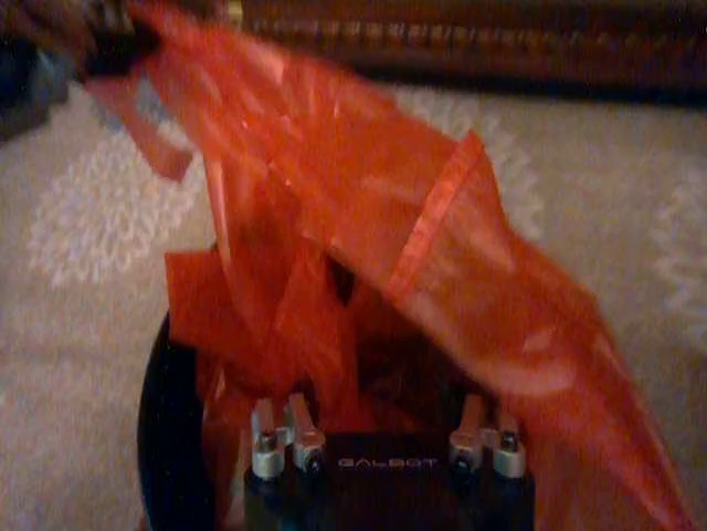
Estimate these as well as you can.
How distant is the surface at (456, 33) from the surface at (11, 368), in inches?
31.7 inches.

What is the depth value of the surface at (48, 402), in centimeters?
49.8 centimeters.

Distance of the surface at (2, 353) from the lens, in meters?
0.539 meters.

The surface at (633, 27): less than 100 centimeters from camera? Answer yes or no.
Yes.

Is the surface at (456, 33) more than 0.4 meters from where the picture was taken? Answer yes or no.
Yes.

